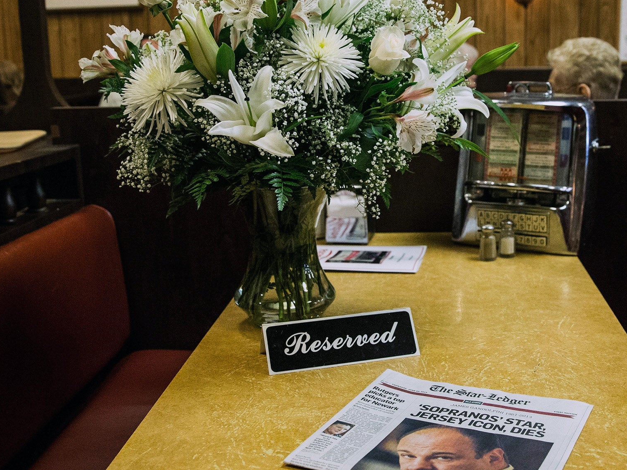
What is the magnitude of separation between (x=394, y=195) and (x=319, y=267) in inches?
26.8

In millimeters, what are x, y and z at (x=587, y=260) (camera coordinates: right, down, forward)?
(730, 69, 2005)

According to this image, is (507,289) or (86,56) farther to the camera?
(86,56)

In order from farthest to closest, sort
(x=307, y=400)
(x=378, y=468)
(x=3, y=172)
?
(x=3, y=172) > (x=307, y=400) > (x=378, y=468)

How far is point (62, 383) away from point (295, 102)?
90 cm

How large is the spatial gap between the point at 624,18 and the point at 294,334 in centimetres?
448

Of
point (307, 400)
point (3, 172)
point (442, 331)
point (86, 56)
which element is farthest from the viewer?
point (86, 56)

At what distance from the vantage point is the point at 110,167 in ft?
6.73

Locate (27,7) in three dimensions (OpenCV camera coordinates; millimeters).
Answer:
(-766, -620, 2186)

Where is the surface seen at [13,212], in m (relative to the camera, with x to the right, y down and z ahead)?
(-0.63, -0.05, 1.75)

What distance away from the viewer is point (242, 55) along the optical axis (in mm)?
1125

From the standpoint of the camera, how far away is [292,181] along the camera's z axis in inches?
42.9

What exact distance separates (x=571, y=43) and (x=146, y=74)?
200cm

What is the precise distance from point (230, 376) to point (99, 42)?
4702mm

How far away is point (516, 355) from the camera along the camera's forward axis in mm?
1128

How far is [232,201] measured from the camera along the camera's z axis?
46.6 inches

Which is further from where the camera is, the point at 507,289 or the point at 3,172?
the point at 3,172

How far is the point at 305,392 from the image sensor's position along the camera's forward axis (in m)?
1.08

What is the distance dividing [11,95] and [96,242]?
244 cm

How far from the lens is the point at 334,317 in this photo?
1.19 m

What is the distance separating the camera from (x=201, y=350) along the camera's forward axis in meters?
1.25

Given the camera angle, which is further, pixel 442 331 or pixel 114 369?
pixel 114 369

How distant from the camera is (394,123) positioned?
114 centimetres
